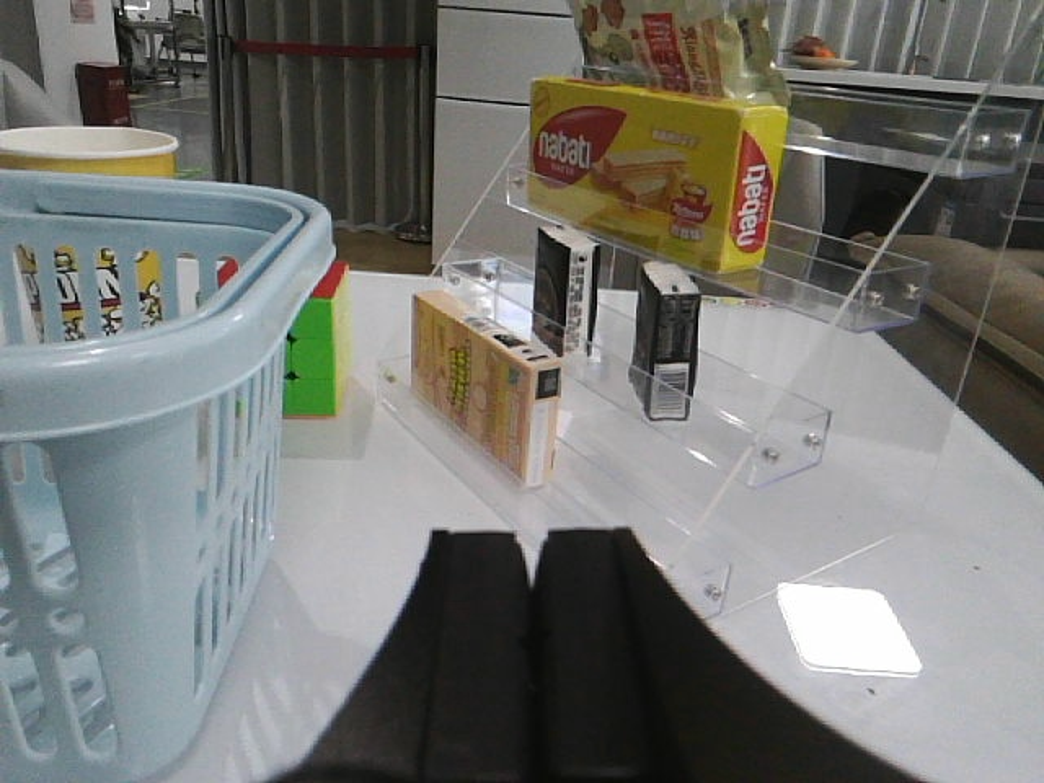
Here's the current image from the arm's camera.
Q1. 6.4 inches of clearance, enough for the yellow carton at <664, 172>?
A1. Yep.

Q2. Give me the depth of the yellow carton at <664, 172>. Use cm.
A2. Depth: 47.5 centimetres.

